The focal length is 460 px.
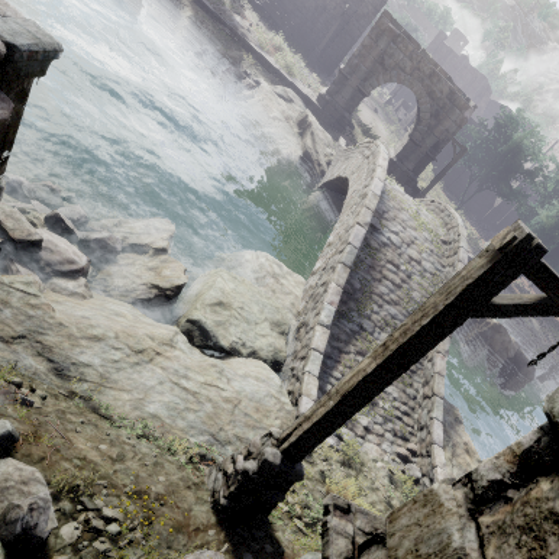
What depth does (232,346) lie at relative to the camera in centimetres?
928

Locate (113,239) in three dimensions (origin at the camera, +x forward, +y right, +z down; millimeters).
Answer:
(9880, -3166, -723)

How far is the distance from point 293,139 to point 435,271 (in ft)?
39.7

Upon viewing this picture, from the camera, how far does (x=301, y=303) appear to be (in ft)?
41.6

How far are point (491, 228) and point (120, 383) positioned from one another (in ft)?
160

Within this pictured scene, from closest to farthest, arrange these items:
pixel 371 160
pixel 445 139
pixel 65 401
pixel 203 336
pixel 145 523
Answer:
pixel 145 523, pixel 65 401, pixel 203 336, pixel 371 160, pixel 445 139

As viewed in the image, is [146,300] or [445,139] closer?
[146,300]

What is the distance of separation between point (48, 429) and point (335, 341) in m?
7.29

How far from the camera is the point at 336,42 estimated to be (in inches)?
1457

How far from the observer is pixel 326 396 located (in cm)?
499

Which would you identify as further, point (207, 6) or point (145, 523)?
point (207, 6)

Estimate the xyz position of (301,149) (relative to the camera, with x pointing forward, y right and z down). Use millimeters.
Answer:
(23368, 1247, -6189)

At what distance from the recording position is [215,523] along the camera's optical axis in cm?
529

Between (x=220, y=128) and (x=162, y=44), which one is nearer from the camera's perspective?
(x=220, y=128)

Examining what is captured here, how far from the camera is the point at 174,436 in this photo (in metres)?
6.70

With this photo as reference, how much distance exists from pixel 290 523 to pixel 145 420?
2.48 m

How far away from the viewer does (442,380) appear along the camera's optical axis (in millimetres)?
11754

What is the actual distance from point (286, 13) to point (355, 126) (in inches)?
449

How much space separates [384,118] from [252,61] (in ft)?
84.6

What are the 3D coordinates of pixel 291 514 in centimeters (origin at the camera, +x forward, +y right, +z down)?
(643, 18, 340)

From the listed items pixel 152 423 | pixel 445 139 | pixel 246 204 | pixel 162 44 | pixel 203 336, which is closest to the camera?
pixel 152 423

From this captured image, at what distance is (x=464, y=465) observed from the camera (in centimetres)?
1162

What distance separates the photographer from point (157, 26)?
24091 mm
